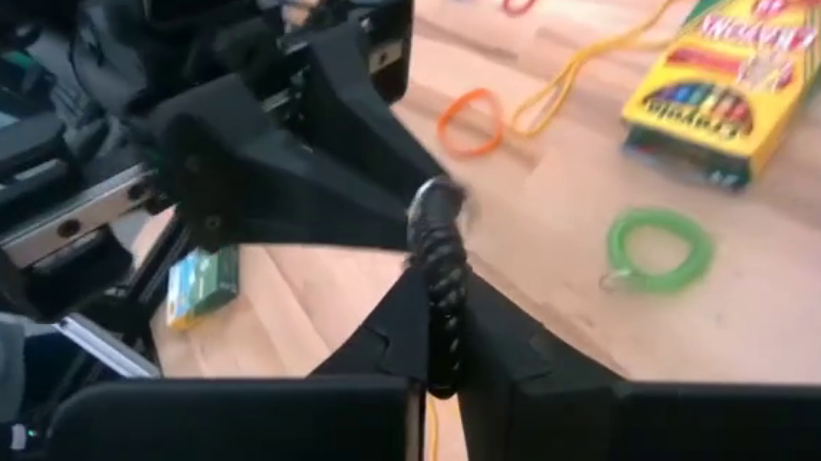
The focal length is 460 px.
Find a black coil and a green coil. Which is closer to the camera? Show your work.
Black coil: pixel (441, 303), depth ≈ 9.2 cm
Green coil: pixel (660, 246), depth ≈ 25.6 cm
Compare the depths: 9.2 < 25.6
Closer: black coil
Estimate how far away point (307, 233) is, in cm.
15.1
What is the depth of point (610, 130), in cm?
30.0
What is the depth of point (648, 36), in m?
0.308
